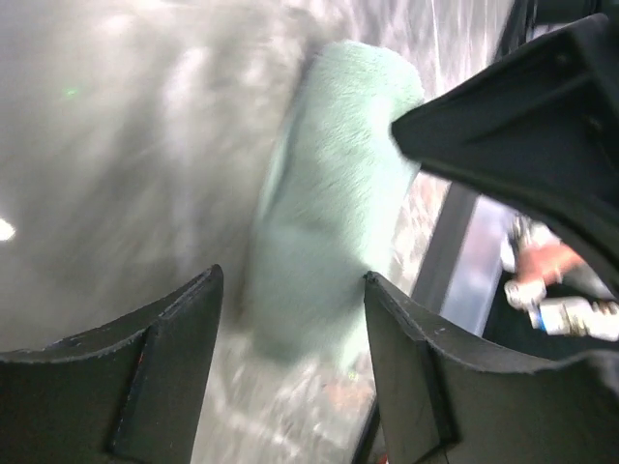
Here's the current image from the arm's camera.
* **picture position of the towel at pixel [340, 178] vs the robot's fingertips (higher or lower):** higher
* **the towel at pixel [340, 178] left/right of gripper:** right
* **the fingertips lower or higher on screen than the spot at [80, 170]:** lower
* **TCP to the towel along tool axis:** 0.04 m
